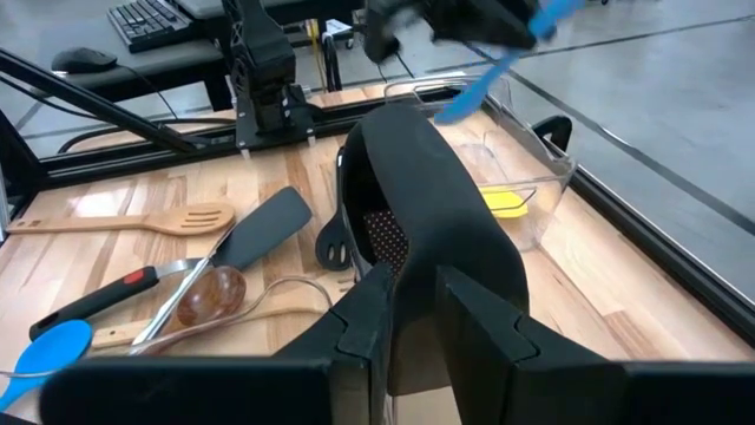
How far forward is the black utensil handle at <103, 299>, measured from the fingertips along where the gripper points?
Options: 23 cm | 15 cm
23 cm
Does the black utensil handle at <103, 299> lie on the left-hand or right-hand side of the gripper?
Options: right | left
left
